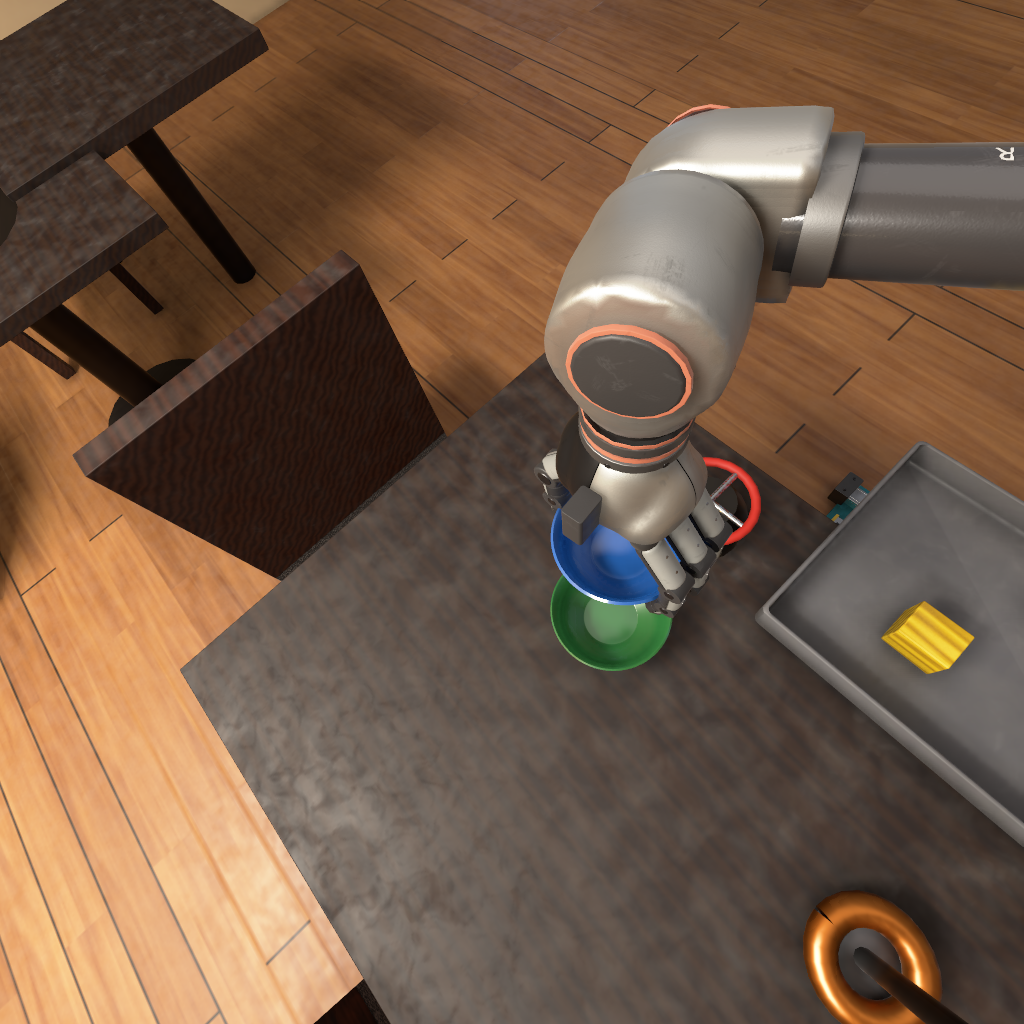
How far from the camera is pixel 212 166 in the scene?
2.591 metres

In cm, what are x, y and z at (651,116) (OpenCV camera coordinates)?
(55.5, -157.4, 225.4)

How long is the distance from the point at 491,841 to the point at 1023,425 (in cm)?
176.1

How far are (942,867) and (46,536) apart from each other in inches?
95.36

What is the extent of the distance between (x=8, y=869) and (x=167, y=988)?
22.50 inches

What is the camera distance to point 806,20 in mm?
2336

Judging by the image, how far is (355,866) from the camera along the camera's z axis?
0.686 meters

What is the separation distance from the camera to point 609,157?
86.57 inches

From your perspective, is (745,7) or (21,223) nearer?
(21,223)

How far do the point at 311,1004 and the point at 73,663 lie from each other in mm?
1165

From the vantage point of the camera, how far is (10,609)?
181.0 centimetres

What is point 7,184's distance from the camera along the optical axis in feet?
4.512

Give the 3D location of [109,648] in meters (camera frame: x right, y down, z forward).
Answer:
(-1.208, 0.410, 1.699)

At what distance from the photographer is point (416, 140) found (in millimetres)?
2430

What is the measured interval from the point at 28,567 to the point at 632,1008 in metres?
2.164

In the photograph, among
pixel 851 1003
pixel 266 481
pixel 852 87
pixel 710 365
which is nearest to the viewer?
pixel 710 365

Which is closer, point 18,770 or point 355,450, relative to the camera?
point 355,450

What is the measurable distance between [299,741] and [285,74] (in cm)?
331.3

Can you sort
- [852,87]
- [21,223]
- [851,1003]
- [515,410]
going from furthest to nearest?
[852,87], [21,223], [515,410], [851,1003]

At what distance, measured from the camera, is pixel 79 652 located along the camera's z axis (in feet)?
5.610

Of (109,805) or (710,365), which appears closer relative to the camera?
(710,365)

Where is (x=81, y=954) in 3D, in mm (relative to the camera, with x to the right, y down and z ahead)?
(-1050, 1080, 1381)

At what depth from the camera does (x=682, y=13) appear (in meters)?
2.487
